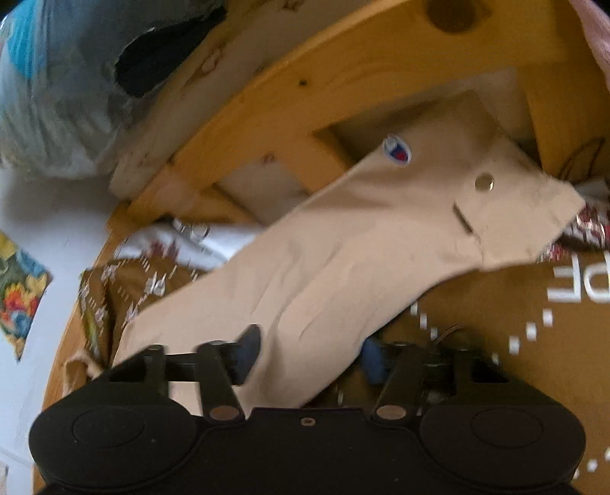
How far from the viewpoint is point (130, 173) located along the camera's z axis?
0.395 metres

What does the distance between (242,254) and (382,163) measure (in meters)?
0.172

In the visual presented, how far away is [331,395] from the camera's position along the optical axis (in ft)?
0.451

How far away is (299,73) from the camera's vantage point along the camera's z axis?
14.2 centimetres

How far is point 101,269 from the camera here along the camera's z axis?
366mm

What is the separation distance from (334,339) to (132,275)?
13.15 inches

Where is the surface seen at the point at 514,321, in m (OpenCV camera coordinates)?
(0.084, 0.024, 0.093)

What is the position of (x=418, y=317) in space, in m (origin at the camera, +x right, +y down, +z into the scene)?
(0.052, 0.026, 0.126)

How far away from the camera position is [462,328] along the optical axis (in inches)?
4.22

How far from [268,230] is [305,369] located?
0.569 ft

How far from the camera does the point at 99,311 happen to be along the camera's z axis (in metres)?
0.365

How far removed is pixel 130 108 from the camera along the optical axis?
18.0 centimetres

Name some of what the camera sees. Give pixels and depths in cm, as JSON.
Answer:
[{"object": "snap cuff", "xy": [484, 182], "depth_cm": 16.3}]

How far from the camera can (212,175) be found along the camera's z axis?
0.276 metres

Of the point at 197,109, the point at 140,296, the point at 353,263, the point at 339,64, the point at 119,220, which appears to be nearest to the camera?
the point at 339,64

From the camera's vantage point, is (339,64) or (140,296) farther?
(140,296)

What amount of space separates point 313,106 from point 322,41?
48 millimetres

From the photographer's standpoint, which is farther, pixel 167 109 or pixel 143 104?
pixel 167 109
